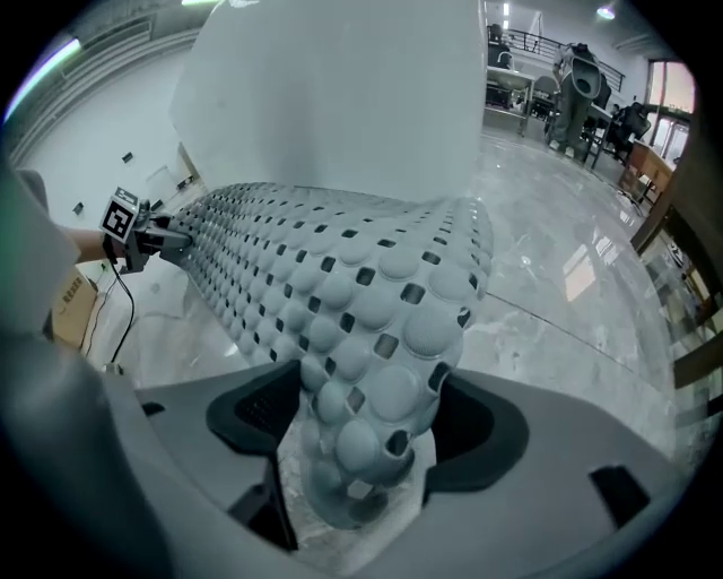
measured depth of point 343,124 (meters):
0.236
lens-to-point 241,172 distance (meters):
0.466
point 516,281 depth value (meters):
0.160
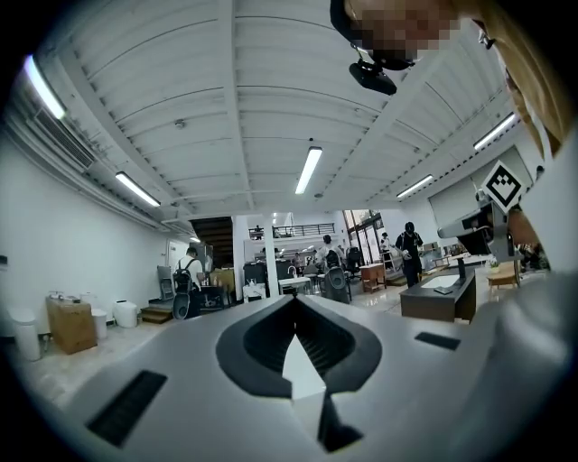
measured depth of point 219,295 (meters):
2.552
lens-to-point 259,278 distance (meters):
3.055
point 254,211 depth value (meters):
3.148
